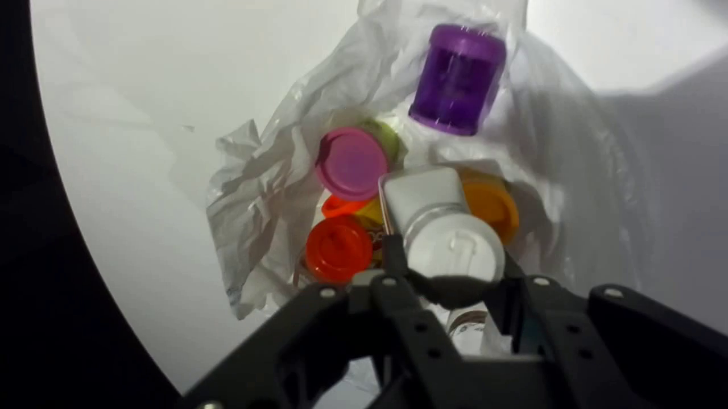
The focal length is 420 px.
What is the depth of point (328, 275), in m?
0.277
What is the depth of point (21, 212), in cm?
118.0
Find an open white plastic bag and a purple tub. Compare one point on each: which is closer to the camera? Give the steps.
Open white plastic bag: at (575, 136), depth ≈ 27.0 cm
Purple tub: at (458, 86), depth ≈ 24.6 cm
Compare the depths: 24.6 < 27.0
Answer: purple tub
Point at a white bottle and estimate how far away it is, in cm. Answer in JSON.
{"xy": [423, 191], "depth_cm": 17.5}
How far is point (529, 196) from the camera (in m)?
0.293
